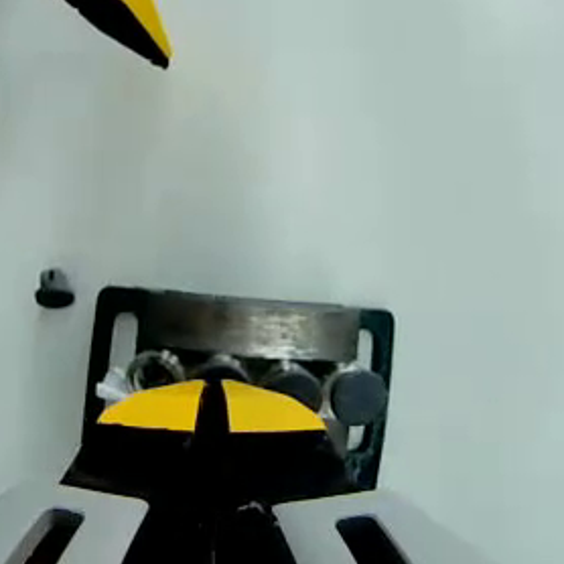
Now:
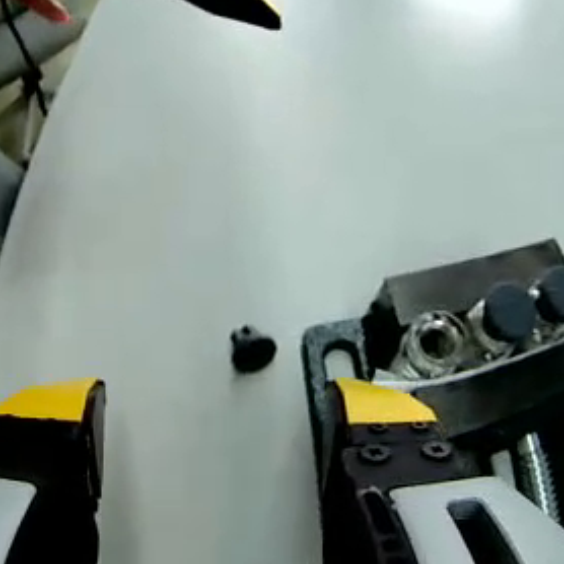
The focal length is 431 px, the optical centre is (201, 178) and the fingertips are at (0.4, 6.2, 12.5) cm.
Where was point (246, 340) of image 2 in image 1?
[47, 286]
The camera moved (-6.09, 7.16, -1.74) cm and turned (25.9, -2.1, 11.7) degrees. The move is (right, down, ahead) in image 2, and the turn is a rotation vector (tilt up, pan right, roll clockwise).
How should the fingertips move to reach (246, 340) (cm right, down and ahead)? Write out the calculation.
In image 1: (47, 286)
Lens distortion: significant, but it mostly cancels in the depth
With the camera's turn undone = (47, 286) rotated by (-25.9, 2.1, -11.7) degrees = (79, 575)
Disparity in y = 575 − 340 = 235 px
Pixels from centre = 575 − 178 = 397 px
Depth = (focal length × move down − pixels from centre × move ahead) / disparity = (431 × 7.16 − 397 × (-1.74)) / 235 = (3085.96 − (-690.78)) / 235 = 3776.74 / 235 = 16.1 cm
Right of the camera ≈ 1.8 cm
Down from the camera ≈ 6.4 cm
Offset = (right, down, depth) − fingertips = (1.8, 6.4, 16.1) − (0.4, 6.2, 12.5) = (1.4, 0.2, 3.6) cm
Would closing now pinch that exact spot? no
